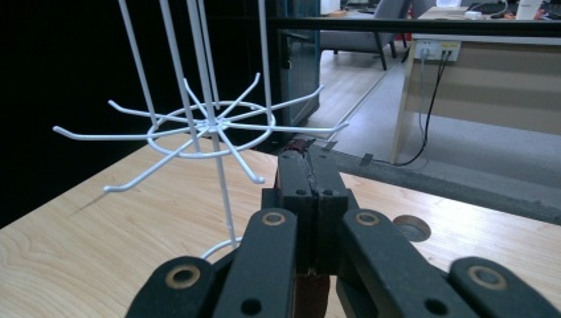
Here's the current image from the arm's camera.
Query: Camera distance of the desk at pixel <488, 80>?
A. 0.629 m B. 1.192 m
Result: B
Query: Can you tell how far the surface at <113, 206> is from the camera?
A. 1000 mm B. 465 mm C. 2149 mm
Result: B
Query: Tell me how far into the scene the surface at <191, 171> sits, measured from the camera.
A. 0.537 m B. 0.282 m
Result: A
